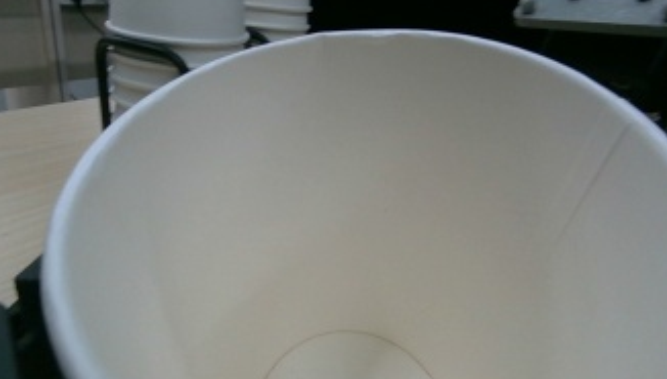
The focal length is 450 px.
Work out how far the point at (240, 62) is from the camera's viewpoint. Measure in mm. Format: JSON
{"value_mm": 101}
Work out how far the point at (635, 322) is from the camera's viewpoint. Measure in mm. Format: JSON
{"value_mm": 72}
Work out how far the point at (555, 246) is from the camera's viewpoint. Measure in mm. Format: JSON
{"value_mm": 97}
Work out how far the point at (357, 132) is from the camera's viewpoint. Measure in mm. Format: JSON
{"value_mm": 126}
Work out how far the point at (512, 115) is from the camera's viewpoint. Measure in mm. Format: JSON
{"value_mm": 99}
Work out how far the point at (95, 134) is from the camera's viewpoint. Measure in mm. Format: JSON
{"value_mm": 436}
